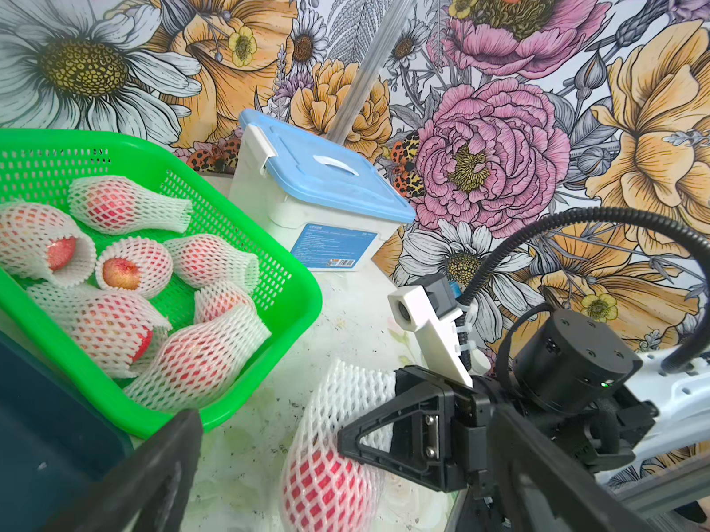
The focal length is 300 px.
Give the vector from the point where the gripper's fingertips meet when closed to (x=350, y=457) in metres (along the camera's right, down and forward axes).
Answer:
(-0.001, 0.077, 0.115)

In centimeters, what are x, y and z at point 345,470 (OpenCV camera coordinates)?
(-0.7, 13.6, 21.5)

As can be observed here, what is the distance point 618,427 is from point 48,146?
62.0cm

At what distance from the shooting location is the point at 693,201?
0.511 m

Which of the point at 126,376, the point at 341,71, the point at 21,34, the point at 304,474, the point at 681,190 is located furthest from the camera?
the point at 341,71

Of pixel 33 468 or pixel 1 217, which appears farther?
pixel 1 217

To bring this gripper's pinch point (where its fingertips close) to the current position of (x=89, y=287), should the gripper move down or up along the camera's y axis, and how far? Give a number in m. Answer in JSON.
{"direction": "up", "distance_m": 0.027}

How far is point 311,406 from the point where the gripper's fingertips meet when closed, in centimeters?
14.9

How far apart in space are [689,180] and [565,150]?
18.7 cm

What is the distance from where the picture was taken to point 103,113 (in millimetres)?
476

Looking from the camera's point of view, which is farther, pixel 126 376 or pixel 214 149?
pixel 214 149

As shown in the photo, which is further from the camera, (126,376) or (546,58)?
(546,58)

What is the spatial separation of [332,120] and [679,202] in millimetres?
757

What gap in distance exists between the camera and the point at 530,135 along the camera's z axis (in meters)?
0.621

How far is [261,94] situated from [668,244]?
0.827 meters

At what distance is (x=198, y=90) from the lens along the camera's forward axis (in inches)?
21.60

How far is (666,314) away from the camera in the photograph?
21.78 inches

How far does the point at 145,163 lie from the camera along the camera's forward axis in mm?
430

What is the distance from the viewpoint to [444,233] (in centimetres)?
75.0

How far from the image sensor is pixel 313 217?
1.542 ft

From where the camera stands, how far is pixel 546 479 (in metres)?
0.072

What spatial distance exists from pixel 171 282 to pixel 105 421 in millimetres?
214

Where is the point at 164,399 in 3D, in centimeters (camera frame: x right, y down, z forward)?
(-16.5, 10.8, 25.7)

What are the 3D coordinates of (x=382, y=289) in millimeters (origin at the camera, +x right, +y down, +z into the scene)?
(63, 50, 702)

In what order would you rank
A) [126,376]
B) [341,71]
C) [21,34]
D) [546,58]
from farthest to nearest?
[341,71]
[546,58]
[21,34]
[126,376]

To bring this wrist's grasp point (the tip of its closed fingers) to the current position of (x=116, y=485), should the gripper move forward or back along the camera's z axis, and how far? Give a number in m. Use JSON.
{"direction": "back", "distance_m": 0.031}

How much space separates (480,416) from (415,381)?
0.054 m
